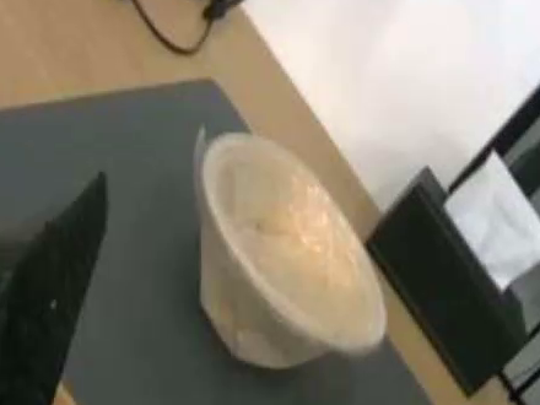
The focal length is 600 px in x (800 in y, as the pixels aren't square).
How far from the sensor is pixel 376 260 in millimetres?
757

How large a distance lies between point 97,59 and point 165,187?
4.25 inches

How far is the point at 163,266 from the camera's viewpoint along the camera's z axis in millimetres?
421

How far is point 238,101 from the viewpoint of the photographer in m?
0.704

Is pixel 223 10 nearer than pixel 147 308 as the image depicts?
No

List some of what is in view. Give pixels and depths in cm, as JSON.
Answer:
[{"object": "bowl", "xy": [284, 255], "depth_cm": 49.2}]

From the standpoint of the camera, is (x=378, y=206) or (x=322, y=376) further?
(x=378, y=206)

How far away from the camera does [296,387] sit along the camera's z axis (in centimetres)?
46.4

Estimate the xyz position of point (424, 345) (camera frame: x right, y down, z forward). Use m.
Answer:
(0.189, 0.132, 0.728)

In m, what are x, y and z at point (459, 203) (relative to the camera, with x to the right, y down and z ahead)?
(0.250, 0.001, 0.784)

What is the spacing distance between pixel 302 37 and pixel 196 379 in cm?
61.4

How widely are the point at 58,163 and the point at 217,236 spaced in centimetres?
11.7

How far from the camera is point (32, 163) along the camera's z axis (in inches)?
14.81

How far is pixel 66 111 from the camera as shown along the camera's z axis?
1.424 ft

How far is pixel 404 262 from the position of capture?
0.746 meters

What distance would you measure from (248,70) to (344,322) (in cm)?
40.0

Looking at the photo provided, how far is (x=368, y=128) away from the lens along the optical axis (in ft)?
2.979
